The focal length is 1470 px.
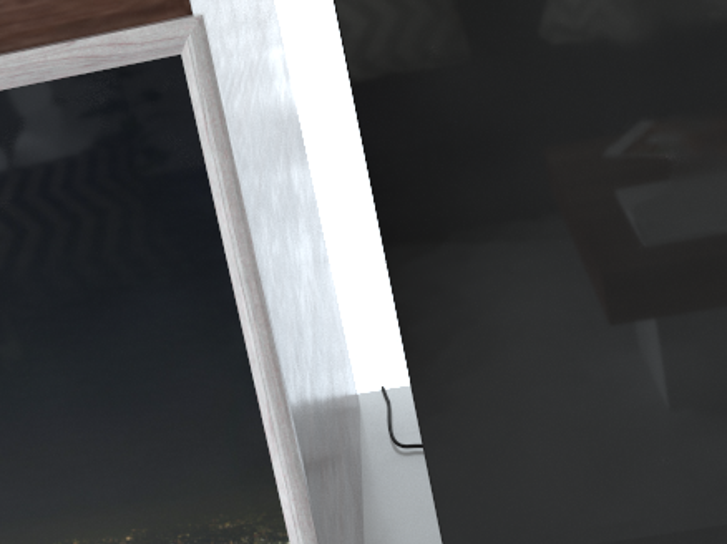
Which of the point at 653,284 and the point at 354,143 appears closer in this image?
the point at 653,284

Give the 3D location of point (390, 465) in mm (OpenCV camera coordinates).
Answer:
(32, 237, 1848)

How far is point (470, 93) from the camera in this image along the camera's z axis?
1221 mm

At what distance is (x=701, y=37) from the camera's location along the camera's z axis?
1208 millimetres

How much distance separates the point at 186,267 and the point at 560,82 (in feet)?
1.16

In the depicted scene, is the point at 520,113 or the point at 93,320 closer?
the point at 93,320

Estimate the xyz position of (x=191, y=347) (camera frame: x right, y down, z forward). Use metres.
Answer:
(-0.13, 0.06, 1.11)

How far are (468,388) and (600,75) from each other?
0.30m

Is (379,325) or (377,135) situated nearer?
(377,135)

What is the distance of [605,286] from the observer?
4.21 feet

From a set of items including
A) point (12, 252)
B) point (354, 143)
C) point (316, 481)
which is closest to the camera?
point (12, 252)

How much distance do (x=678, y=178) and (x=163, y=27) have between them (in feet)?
1.54

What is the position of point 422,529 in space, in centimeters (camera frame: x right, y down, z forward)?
(6, 29, 170)

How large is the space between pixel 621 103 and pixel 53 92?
1.55 feet

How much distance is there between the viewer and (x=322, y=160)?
8.74 ft

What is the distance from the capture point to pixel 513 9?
1.20 metres

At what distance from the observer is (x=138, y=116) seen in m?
1.06

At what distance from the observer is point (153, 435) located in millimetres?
1137

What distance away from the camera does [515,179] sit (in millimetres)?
1249

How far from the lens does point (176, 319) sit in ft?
3.63

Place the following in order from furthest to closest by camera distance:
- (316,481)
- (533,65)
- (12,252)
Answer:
(316,481) → (533,65) → (12,252)

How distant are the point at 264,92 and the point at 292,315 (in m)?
0.26

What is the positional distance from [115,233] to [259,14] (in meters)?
0.56
